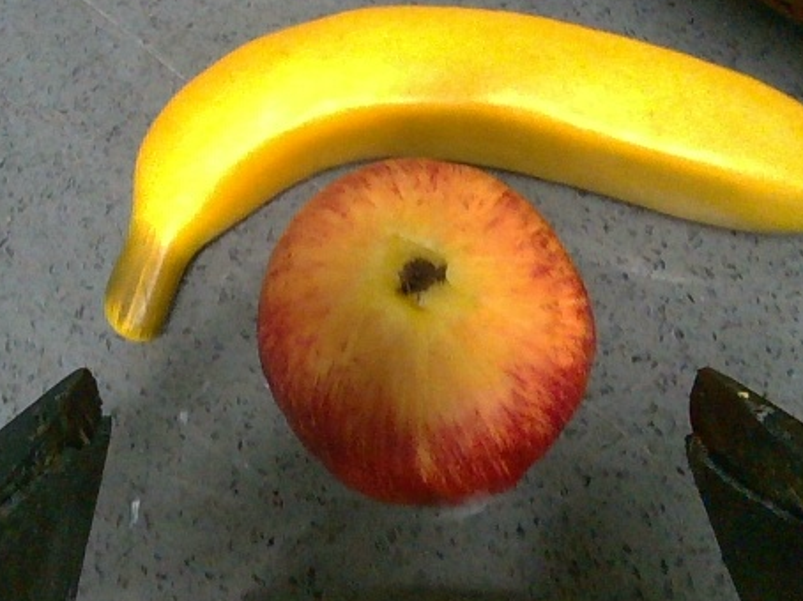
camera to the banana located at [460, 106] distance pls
about 17.6 cm

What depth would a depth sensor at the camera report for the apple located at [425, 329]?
about 12.4 cm

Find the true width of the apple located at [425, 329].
about 6.2 cm

